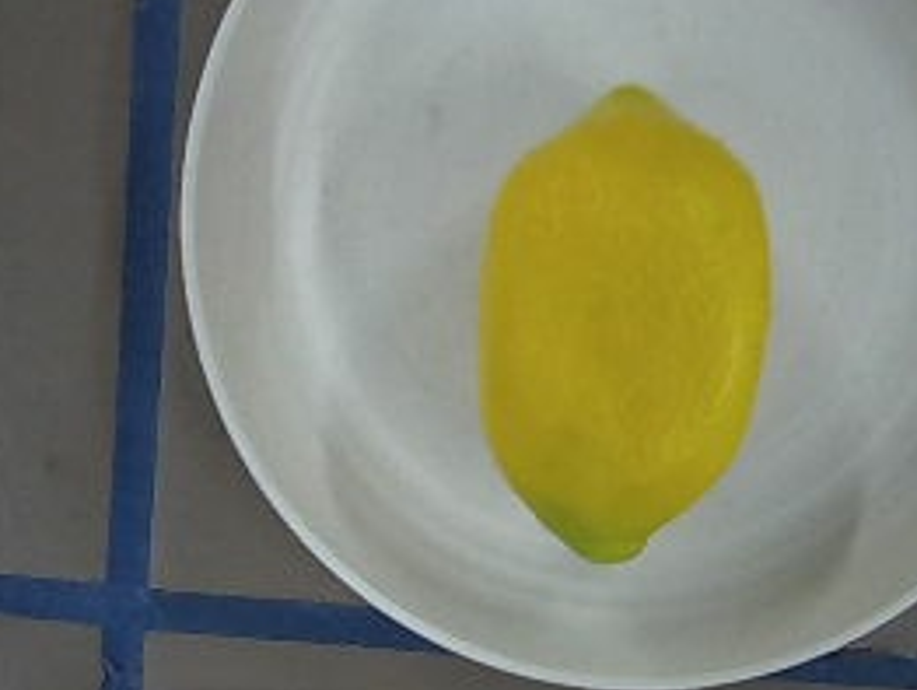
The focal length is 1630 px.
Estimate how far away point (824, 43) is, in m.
0.352
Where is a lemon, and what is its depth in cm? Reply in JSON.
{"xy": [628, 271], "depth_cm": 30.4}
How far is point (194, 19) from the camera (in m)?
0.353
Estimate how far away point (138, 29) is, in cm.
35.4
